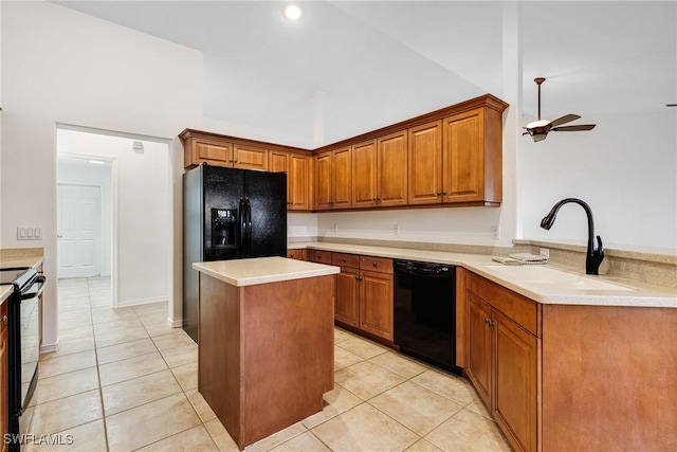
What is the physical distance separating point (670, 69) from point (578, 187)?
1.82m

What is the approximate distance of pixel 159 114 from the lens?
3490mm

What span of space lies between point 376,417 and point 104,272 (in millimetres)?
7632

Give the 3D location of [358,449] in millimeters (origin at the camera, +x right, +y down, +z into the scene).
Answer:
(104, 1186, 1687)

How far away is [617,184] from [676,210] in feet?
2.47

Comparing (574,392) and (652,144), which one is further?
(652,144)

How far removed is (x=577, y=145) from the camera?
509 cm

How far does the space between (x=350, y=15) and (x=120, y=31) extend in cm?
238

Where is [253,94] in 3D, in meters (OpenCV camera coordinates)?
(-1.27, -1.95, 4.73)

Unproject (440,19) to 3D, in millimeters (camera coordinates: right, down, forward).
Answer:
(928, -1876, 2887)

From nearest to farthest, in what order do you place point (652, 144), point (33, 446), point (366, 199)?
point (33, 446) < point (366, 199) < point (652, 144)

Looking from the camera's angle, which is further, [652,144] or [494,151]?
[652,144]

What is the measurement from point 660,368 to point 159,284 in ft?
17.7

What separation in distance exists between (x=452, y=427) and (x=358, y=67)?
3.78 meters

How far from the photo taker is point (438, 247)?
338 centimetres

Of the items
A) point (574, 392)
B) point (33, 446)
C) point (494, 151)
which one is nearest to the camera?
point (574, 392)

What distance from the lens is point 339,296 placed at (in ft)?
11.6

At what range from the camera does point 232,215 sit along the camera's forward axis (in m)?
3.28

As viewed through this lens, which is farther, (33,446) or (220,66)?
(220,66)

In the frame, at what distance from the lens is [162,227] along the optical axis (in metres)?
4.88

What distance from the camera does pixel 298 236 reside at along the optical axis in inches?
191

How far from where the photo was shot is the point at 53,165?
2.92 metres

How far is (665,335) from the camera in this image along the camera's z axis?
4.05 ft
